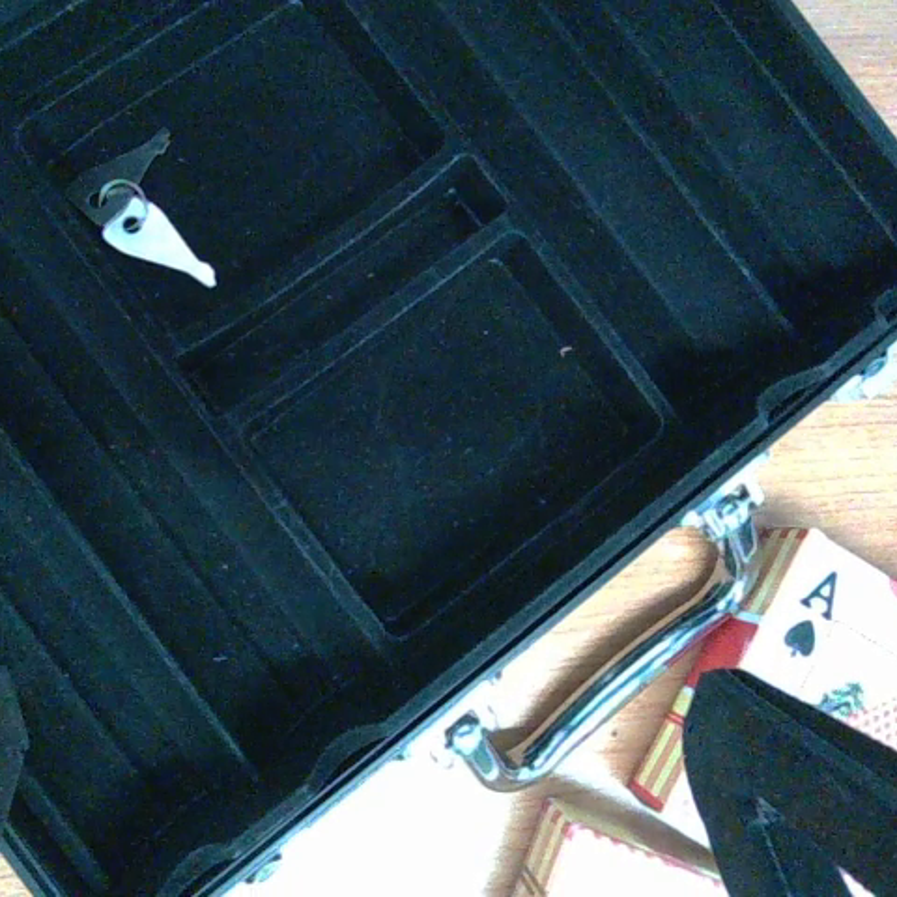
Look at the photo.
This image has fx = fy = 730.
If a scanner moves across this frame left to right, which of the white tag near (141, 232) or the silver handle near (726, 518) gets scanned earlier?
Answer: The white tag
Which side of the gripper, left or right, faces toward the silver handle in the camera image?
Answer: Right
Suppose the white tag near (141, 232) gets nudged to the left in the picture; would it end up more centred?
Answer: No
